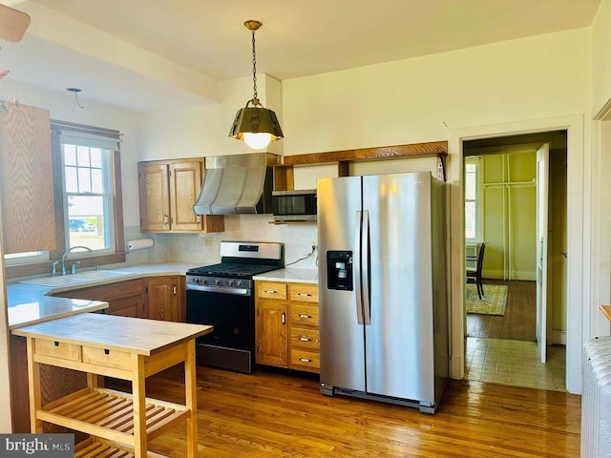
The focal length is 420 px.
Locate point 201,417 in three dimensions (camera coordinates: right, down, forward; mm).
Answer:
(-744, 1354, 2996)

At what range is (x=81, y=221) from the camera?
4039mm

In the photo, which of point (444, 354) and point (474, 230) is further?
point (474, 230)

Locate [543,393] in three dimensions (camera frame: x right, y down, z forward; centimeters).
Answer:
(185, 128, 325)

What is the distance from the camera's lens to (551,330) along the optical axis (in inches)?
171

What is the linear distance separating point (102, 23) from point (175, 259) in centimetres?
270

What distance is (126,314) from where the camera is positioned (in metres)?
3.71

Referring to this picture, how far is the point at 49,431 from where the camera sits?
2.28m

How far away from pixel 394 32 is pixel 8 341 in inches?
122

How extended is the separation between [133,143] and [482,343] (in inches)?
172

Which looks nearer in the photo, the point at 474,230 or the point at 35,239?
the point at 35,239

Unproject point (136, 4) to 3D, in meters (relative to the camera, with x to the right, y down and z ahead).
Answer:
(-1.03, -1.38, 2.56)

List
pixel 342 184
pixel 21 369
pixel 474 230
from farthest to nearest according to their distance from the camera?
pixel 474 230 → pixel 342 184 → pixel 21 369

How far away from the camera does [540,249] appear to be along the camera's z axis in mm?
4078

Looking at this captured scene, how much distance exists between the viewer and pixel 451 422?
2.86 m

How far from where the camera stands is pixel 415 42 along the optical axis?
325 cm

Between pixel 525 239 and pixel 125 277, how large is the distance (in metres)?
7.26

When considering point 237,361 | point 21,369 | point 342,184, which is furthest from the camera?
point 237,361

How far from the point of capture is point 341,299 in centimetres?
318

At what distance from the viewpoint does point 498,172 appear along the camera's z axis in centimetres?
827

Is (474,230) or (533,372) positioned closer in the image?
(533,372)

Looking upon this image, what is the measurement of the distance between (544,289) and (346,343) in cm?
203

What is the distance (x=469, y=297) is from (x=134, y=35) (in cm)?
592
